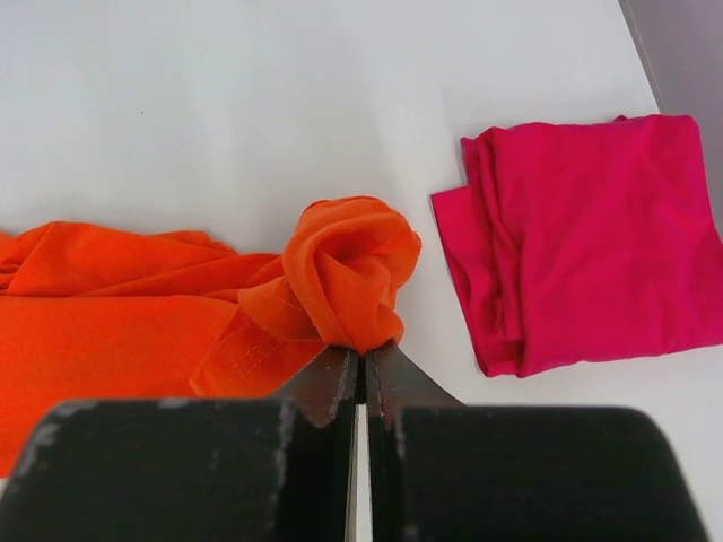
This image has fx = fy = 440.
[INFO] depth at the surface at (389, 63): 392 mm
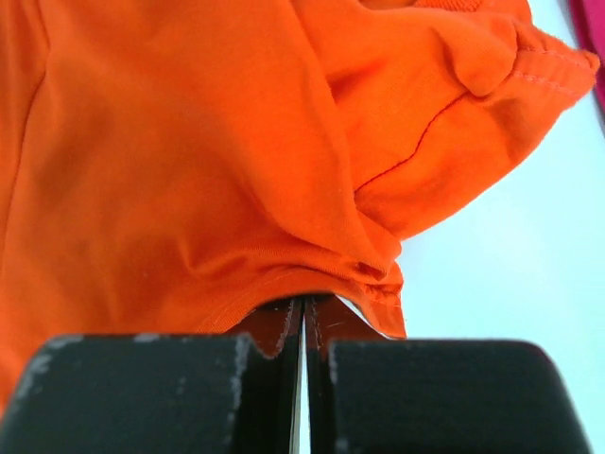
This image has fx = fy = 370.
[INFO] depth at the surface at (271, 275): 122 mm
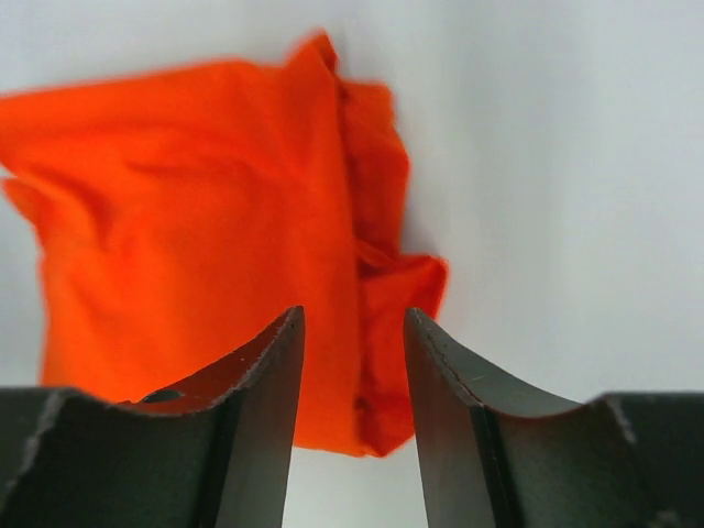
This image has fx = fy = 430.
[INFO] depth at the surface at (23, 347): 288 mm
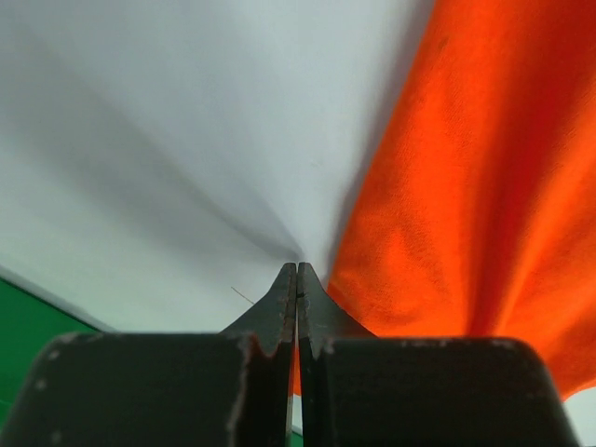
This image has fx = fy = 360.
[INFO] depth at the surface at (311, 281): 117 mm
